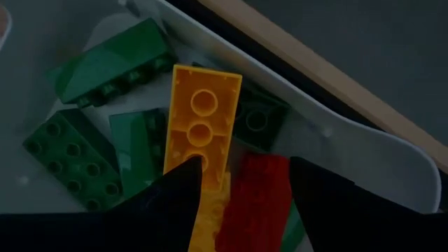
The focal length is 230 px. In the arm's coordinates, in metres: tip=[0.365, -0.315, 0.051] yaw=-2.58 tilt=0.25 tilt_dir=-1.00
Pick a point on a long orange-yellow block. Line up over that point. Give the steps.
Long orange-yellow block: at (199, 115)
Where the gripper would land: (243, 150)
Error right in the image ≈ -0.023 m
Error up in the image ≈ 0.024 m
Image right, in the arm's axes = (cos(yaw), sin(yaw)) = (cos(-2.58), sin(-2.58)) = (-0.846, -0.533)
Image up, in the arm's axes = (-sin(yaw), cos(yaw)) = (0.533, -0.846)
Move = error right × image right + error up × image up = -0.023 × (-0.846, -0.533) + 0.024 × (0.533, -0.846) = (0.032, -0.008) m
Target = tip + move = (0.365, -0.315) + (0.032, -0.008) = (0.397, -0.323) m
Length of the move = √(0.032² + (-0.008)²) = 0.033 m
Lined up already (within 0.02 m)? 0.033 ≥ 0.02, so no
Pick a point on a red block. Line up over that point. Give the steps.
Red block: at (262, 189)
Where the gripper would land: (243, 150)
Error right in the image ≈ 0.011 m
Error up in the image ≈ -0.019 m
Image right, in the arm's axes = (cos(yaw), sin(yaw)) = (cos(-2.58), sin(-2.58)) = (-0.846, -0.533)
Image up, in the arm's axes = (-sin(yaw), cos(yaw)) = (0.533, -0.846)
Move = error right × image right + error up × image up = 0.011 × (-0.846, -0.533) + (-0.019) × (0.533, -0.846) = (-0.019, 0.010) m
Target = tip + move = (0.365, -0.315) + (-0.019, 0.010) = (0.346, -0.305) m
Length of the move = √((-0.019)² + 0.010²) = 0.021 m
Lined up already (within 0.02 m)? 0.021 ≥ 0.02, so no
